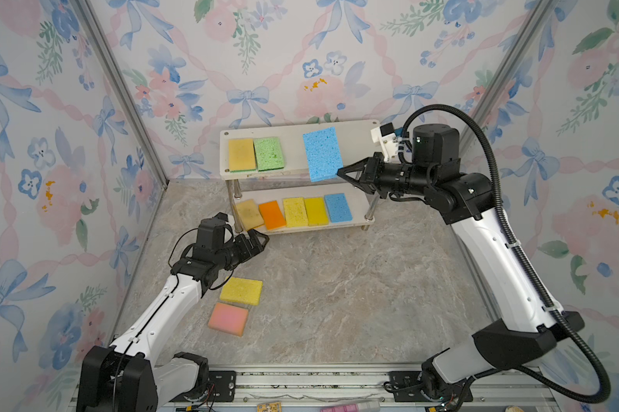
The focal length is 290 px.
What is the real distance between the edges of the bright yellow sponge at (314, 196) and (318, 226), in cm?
12.2
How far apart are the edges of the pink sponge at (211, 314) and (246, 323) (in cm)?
11.2
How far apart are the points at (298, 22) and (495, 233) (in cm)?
74.2
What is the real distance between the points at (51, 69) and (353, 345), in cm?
103.2
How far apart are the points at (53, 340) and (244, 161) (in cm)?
61.6
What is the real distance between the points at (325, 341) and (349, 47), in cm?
86.6
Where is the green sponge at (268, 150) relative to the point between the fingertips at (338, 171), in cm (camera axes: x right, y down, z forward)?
-16.4, -7.8, 15.5
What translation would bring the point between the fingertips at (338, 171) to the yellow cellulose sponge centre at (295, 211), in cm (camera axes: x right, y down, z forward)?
-8.3, 8.7, 38.5
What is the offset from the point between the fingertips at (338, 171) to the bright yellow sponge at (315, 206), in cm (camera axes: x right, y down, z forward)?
-1.0, 7.0, 40.5
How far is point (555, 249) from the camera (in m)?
0.736
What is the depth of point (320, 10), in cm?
79.3
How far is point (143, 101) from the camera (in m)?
0.986
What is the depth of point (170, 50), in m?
0.867
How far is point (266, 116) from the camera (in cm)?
104.3
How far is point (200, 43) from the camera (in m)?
0.852
